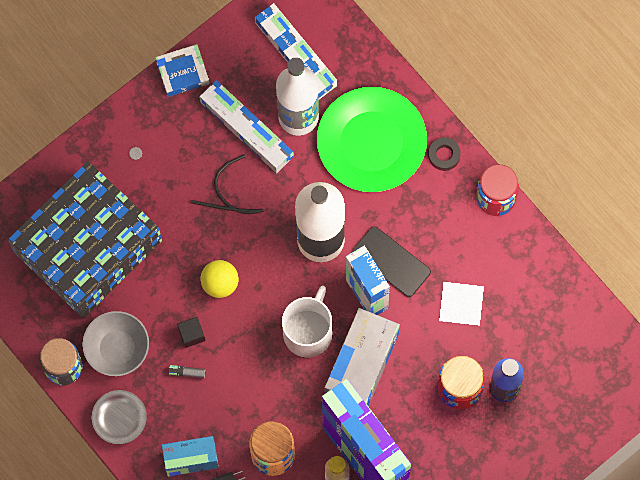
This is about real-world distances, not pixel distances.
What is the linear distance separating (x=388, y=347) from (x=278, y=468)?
296 mm

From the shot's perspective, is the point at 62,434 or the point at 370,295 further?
the point at 62,434

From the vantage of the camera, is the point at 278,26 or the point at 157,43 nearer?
the point at 278,26

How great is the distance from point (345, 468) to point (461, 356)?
29.5cm

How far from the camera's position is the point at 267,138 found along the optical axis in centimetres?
512.9

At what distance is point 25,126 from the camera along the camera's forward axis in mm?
5961

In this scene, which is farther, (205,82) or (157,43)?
(157,43)

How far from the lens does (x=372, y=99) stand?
5175 mm

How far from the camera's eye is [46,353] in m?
4.96

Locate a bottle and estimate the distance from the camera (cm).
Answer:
(337, 469), 486.6 cm

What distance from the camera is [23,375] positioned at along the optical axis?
5819mm

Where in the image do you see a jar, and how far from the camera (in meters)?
(497, 190), 5.027 meters

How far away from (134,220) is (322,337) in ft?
1.34

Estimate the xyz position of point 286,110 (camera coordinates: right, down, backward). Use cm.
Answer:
(-6.1, -23.8, -503.9)

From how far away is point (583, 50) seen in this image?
6.00m

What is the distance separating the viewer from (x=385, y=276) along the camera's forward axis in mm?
5090

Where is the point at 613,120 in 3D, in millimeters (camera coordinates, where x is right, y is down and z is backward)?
(636, -259, -5953)

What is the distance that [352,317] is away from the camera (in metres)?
5.08

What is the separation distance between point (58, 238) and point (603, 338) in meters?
1.02
